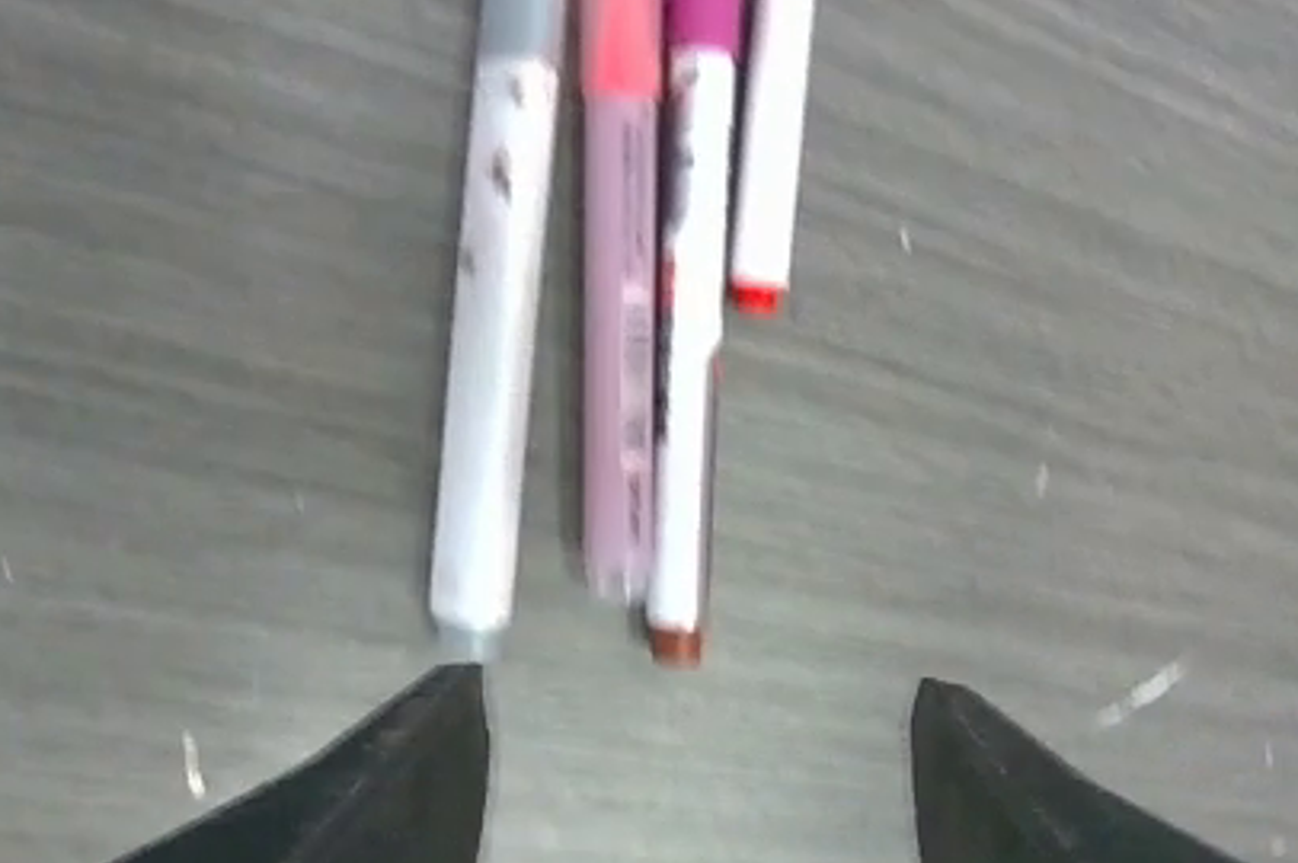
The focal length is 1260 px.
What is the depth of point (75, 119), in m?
0.173
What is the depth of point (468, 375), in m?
0.192
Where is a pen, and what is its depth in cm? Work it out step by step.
Position in the image: (509, 148)
Edges: (461, 246), (540, 253)
Apparent size = √((540 − 461)² + (253 − 246)²) = 79 px
Real size ≈ 1.2 cm
Depth = focal length × real size / apparent size = 1260 × 1.2 / 79 = 19.1 cm
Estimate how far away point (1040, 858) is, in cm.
9.3
